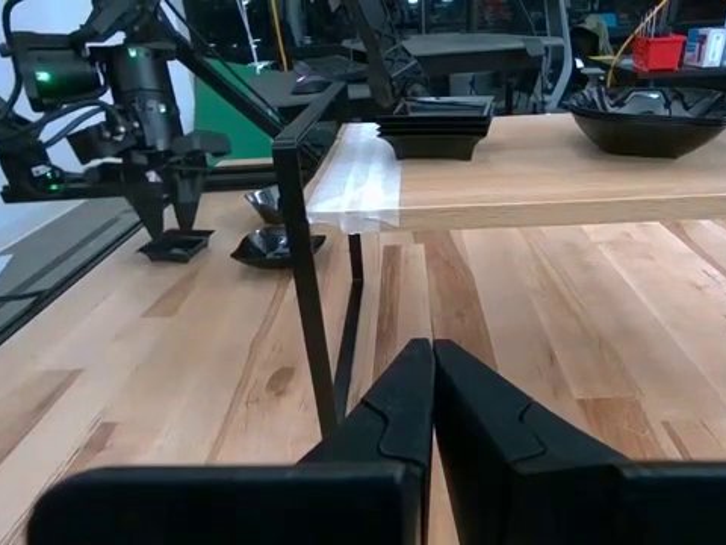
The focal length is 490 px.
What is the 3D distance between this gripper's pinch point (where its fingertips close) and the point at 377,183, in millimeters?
159

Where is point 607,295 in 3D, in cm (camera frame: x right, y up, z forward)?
(21.0, -2.0, 41.2)

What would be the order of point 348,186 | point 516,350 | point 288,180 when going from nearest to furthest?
point 288,180
point 348,186
point 516,350

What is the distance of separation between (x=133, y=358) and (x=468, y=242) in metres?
0.340

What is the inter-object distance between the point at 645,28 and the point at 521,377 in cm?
332.4

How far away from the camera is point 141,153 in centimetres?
51.8

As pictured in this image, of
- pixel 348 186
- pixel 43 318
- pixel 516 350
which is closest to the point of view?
pixel 348 186

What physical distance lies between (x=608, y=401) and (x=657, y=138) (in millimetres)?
165

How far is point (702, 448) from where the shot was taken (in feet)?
0.879

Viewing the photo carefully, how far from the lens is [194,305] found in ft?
1.515

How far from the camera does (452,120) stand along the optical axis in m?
0.269

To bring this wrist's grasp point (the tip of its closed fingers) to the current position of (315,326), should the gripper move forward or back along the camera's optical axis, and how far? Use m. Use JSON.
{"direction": "forward", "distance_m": 0.151}

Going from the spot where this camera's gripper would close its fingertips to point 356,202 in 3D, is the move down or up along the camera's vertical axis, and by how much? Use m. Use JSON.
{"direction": "up", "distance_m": 0.052}

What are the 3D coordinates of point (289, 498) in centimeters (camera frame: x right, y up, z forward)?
(-0.5, -1.6, 3.5)

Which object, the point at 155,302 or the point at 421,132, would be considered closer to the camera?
the point at 421,132

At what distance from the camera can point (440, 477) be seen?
0.886ft

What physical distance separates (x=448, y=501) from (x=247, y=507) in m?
0.249

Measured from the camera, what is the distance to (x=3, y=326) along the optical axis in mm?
455

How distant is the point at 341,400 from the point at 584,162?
20.9 centimetres

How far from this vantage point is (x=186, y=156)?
1.689 feet

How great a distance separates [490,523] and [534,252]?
0.466 m

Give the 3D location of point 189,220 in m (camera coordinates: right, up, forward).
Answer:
(-0.196, 0.059, 0.567)

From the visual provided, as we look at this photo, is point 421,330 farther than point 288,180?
Yes

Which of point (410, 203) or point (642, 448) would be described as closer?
point (410, 203)

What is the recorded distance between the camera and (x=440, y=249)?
0.521 m

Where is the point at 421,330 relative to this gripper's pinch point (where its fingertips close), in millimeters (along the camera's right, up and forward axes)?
(32, -28, 286)

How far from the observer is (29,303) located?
1.607ft
